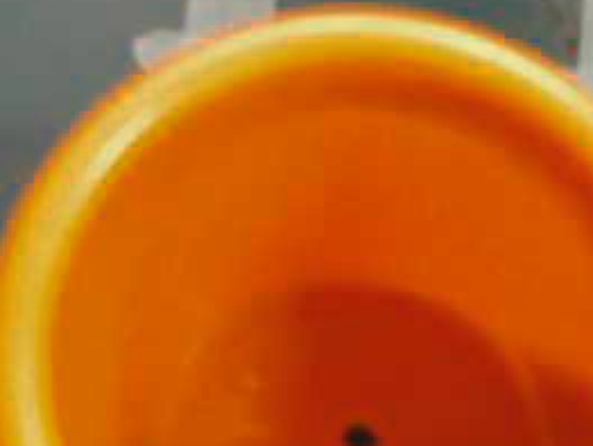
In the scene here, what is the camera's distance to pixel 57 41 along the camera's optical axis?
198 millimetres

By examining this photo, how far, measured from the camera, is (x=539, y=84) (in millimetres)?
116

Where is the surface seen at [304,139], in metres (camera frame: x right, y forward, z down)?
(0.001, 0.126, -0.007)

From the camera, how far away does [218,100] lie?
0.12 m

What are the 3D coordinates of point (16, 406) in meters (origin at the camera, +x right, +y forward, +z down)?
(-0.020, 0.104, 0.013)

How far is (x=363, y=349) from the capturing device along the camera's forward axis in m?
0.15

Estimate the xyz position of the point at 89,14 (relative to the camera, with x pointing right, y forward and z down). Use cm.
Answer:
(-2.8, 19.9, -2.8)

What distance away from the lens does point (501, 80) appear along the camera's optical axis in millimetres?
116

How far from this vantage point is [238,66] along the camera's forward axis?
11.6 centimetres

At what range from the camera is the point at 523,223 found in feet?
0.41

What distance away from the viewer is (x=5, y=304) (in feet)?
0.35

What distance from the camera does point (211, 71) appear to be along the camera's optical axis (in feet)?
0.38
